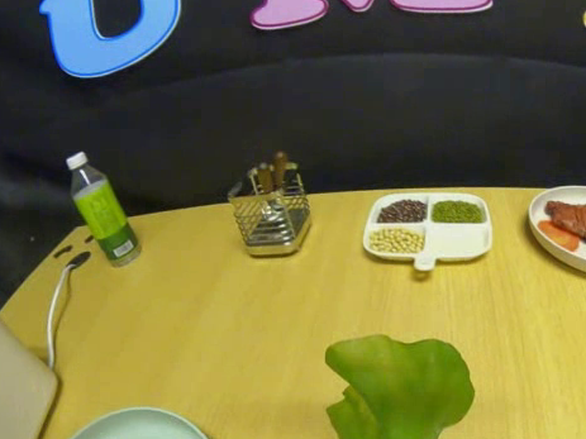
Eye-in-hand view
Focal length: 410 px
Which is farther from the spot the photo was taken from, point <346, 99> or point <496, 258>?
point <346, 99>
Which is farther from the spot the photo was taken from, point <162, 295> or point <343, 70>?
point <343, 70>
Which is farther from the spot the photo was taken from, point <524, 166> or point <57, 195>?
point <57, 195>
